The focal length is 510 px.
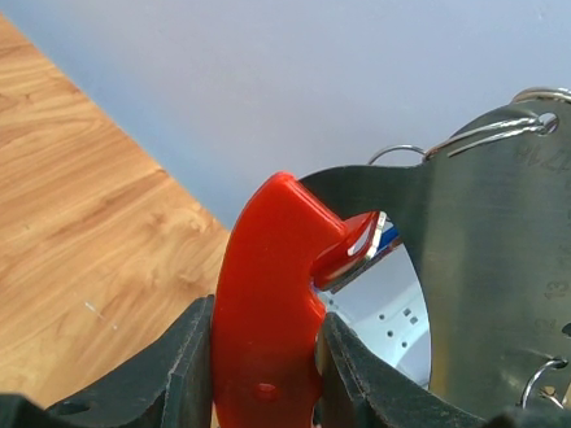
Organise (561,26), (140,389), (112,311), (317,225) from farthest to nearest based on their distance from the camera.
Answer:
(561,26) → (112,311) → (317,225) → (140,389)

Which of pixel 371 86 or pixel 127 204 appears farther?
pixel 371 86

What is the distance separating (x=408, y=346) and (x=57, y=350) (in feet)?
1.07

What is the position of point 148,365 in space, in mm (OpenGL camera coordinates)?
(-26, -28, -93)

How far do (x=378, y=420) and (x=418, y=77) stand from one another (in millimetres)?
669

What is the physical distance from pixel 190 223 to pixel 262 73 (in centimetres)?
23.5

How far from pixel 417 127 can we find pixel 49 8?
57.0 cm

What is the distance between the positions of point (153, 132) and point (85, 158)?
0.574 ft

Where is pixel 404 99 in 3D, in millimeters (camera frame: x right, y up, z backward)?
(159, 153, -697)

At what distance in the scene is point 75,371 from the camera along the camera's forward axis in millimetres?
436

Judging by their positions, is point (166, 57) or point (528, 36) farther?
point (166, 57)

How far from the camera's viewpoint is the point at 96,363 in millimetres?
456

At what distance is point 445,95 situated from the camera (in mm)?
684

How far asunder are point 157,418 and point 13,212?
509 mm

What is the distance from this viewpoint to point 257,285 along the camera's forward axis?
4.51 inches

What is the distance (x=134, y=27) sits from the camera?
750 mm

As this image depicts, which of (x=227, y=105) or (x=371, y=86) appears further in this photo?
(x=227, y=105)

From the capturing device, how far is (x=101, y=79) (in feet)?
2.59

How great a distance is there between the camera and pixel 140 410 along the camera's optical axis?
6.8 centimetres

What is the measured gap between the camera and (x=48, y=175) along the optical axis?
578mm

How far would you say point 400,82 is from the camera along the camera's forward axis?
2.268ft

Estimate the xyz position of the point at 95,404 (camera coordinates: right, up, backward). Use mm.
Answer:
(-28, -28, -73)

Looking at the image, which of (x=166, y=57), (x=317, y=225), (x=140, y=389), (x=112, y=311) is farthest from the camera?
(x=166, y=57)
